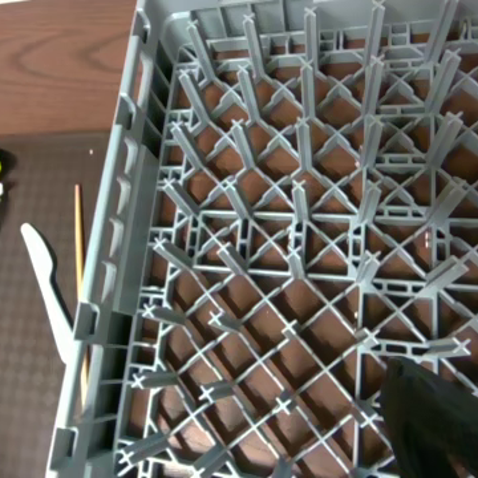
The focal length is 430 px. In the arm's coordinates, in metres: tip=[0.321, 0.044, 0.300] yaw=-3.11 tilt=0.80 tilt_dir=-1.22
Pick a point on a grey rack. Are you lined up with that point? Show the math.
Grey rack: pixel (327, 238)
Going straight down, the gripper lands at: (289, 383)
Offset right in the image ≈ 0.041 m
Offset up in the image ≈ 0.121 m
Image right, in the arm's axes = (cos(yaw), sin(yaw)) = (cos(-3.11), sin(-3.11)) = (-1.000, -0.032)
Image up, in the arm's axes = (-sin(yaw), cos(yaw)) = (0.032, -1.000)
Move = offset right · image right + offset up · image up = 0.041 · (-1.000, -0.032) + 0.121 · (0.032, -1.000) = (-0.037, -0.122) m
New position = tip + move = (0.321, 0.044) + (-0.037, -0.122) = (0.284, -0.078) m
Distance to move = √((-0.037)² + (-0.122)²) = 0.127 m
Lined up (within 0.02 m)? 0.127 ≥ 0.02, so no
